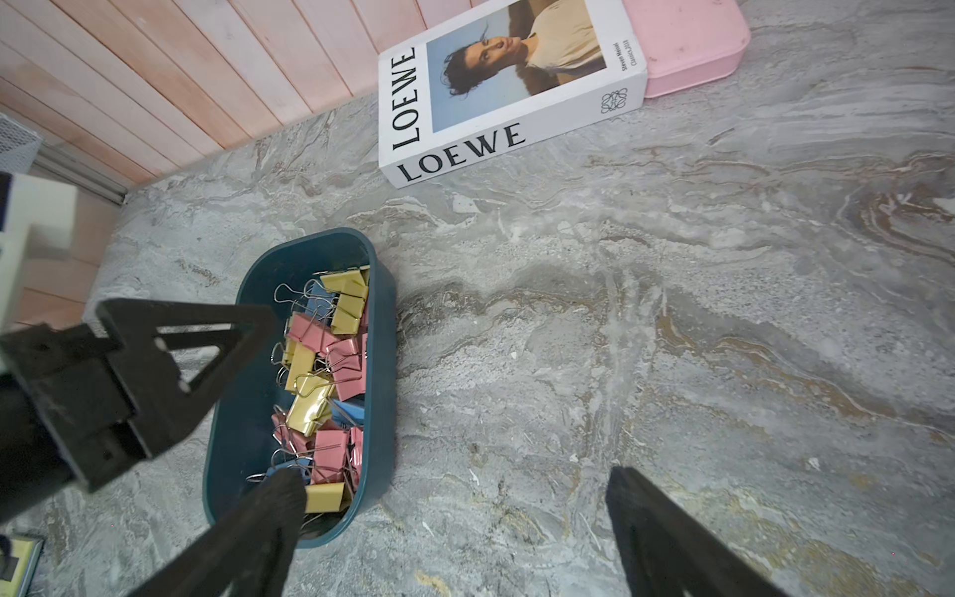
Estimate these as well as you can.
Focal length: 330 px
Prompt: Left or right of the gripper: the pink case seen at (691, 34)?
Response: Right!

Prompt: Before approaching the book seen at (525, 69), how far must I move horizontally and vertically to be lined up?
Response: Jog 3 inches to the right and 5 inches up.

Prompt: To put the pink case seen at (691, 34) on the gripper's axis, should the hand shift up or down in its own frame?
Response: For pointing at the pink case seen at (691, 34), the required vertical shift in the gripper's frame is up.

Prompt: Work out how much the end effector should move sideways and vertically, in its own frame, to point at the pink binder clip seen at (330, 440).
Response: To line the gripper up with the pink binder clip seen at (330, 440) in its own frame, it should move 5 inches to the left and 6 inches down.

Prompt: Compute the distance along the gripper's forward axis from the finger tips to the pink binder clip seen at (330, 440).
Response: I'd say 6 inches.

